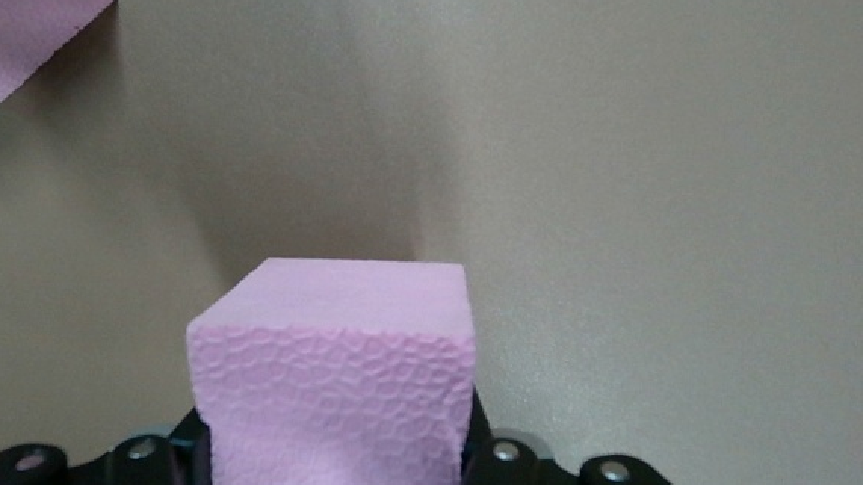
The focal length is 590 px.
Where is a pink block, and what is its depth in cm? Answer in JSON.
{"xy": [334, 363], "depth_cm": 11.5}
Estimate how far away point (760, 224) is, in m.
0.206
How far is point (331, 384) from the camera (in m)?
0.116
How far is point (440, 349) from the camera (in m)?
0.112
